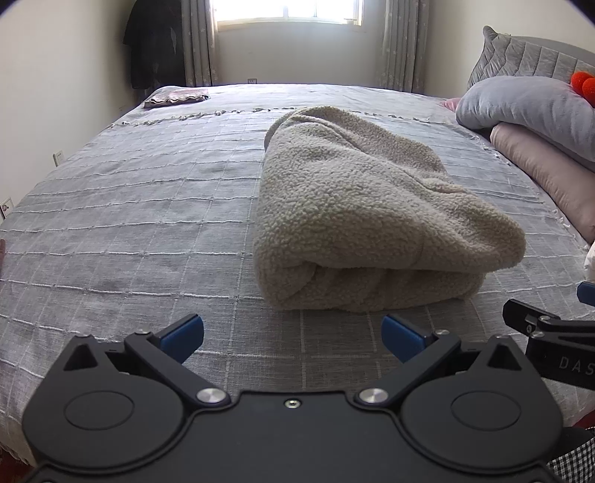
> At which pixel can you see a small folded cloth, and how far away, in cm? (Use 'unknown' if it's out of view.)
(177,97), 108.0cm
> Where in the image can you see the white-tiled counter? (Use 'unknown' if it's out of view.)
unknown
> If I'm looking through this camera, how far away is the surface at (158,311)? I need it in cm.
About 28.2cm.
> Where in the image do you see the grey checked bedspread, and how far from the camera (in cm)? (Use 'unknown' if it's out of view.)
(130,223), 39.9cm
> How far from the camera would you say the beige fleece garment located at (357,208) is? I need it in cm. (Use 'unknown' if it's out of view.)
About 21.2cm.
